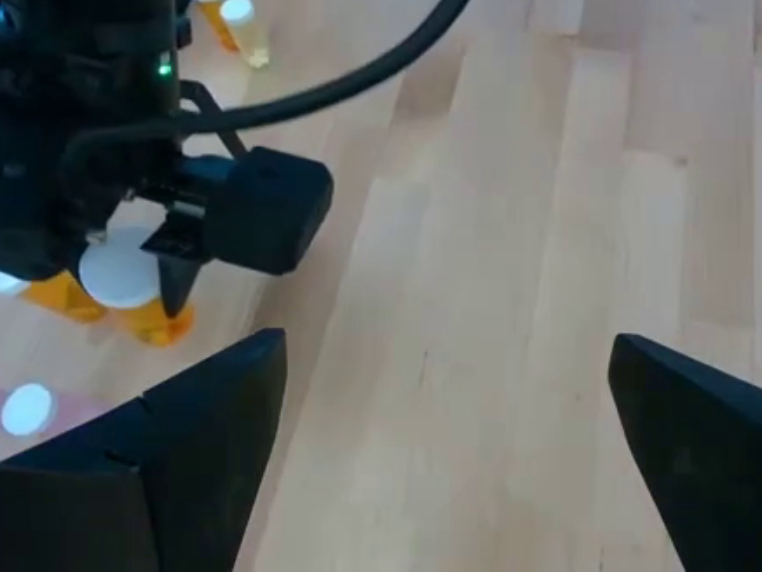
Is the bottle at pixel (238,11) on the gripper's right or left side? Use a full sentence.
To center on the bottle at pixel (238,11), the arm must translate left.
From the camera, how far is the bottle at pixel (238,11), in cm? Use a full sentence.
The photo places the bottle at pixel (238,11) at a depth of 46.6 cm.
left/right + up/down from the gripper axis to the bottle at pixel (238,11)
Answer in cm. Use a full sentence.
To line the gripper up with the bottle at pixel (238,11) in its own frame, it should move 14.5 cm left and 9.3 cm up.
